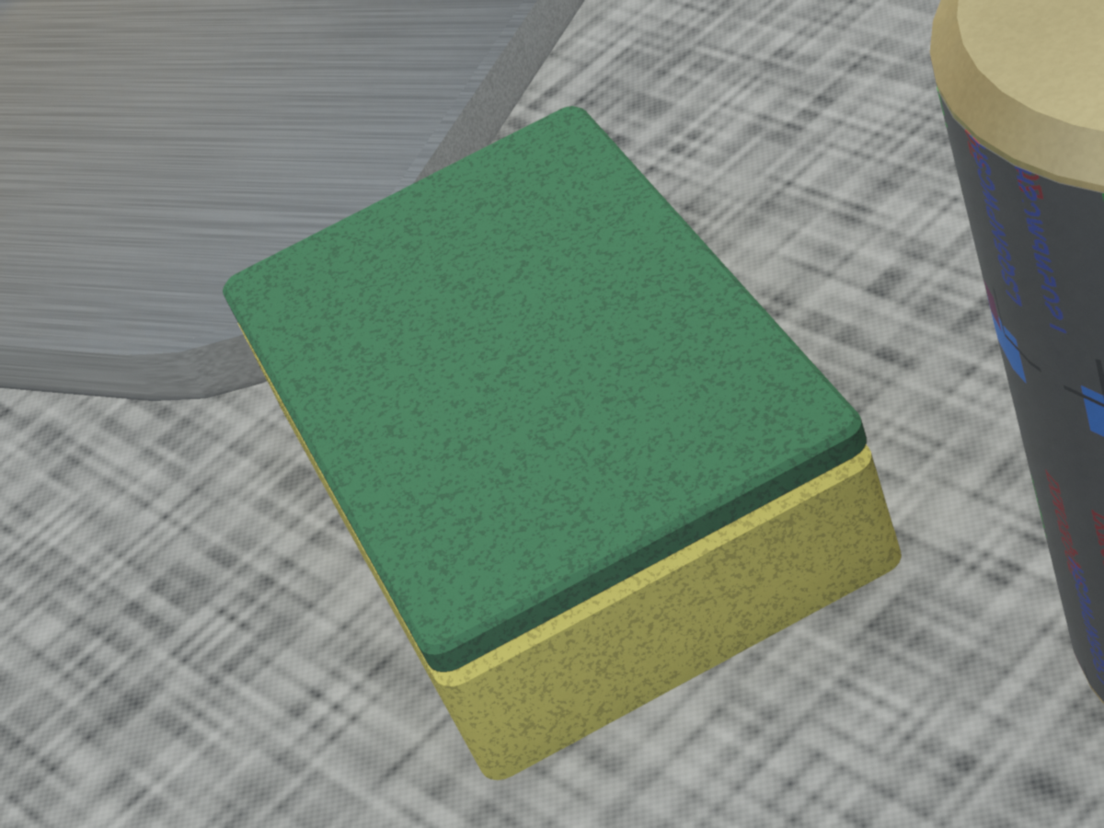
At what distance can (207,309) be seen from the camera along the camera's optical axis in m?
0.479

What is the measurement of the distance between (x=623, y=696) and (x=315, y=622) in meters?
0.066

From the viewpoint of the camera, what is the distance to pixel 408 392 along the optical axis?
0.393 metres

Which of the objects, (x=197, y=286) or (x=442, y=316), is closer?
(x=442, y=316)

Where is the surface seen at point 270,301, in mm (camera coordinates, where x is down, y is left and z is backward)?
(-20, 49, -423)

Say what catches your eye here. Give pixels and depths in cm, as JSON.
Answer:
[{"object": "sponge", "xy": [561, 436], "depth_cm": 37.3}]

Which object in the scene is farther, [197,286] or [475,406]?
[197,286]

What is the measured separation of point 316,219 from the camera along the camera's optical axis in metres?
0.491

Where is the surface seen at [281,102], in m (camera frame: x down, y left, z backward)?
(-0.068, 0.059, -0.529)

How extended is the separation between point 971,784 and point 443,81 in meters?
0.227

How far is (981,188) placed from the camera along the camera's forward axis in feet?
0.923

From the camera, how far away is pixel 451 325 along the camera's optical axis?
403 millimetres

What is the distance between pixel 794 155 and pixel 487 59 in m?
0.073

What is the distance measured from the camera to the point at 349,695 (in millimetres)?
392

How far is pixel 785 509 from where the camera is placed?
0.358m

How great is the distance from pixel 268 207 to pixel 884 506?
0.180m

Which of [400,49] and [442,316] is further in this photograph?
[400,49]

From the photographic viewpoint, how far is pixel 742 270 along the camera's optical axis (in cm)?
44.2
